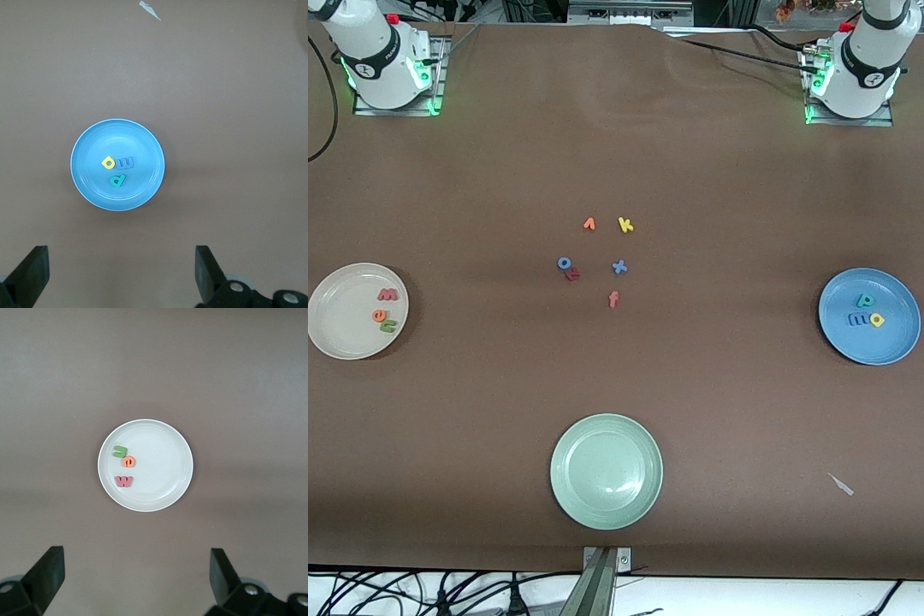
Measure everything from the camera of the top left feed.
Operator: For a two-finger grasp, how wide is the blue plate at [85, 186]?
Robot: 7.8 inches
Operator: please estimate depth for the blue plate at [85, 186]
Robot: 21.1 inches
